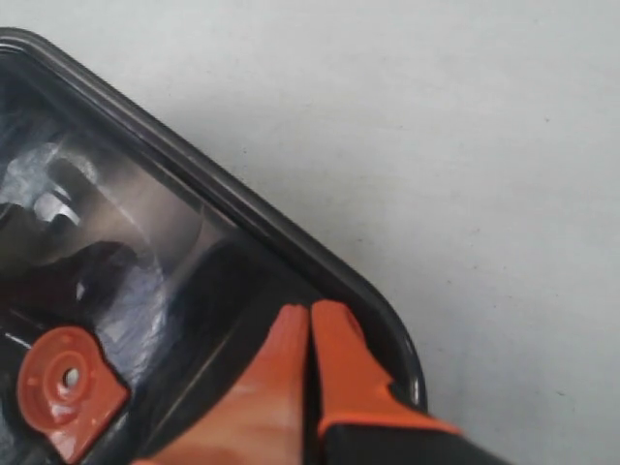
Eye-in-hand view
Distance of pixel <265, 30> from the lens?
23.4 centimetres.
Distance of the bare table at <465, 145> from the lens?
20.1 centimetres.
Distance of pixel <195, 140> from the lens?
22.8 centimetres.
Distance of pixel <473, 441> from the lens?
17.7 centimetres.
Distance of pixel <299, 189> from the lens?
21.2 centimetres.
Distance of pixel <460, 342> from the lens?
18.5 centimetres.
